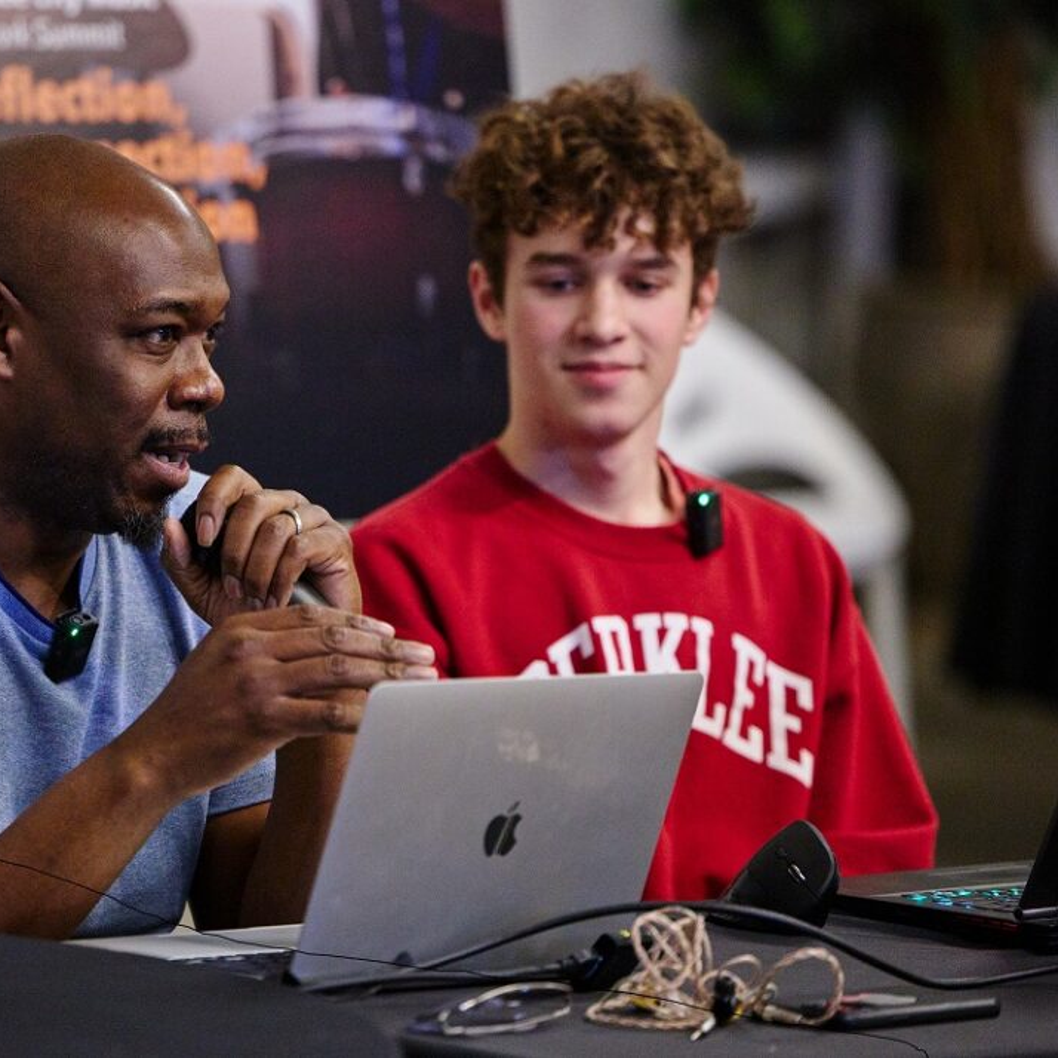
How far does the camera sit from the handheld microphone at pixel (215, 562)?
Answer:
About 2.10 m.
Please tell me the depth of the black computer mouse at pixel (790, 876) as seen from the camera.
Answer:
About 2.00 m.
What's the depth to the silver macbook laptop at pixel (482, 823)?
Answer:
About 1.82 m.
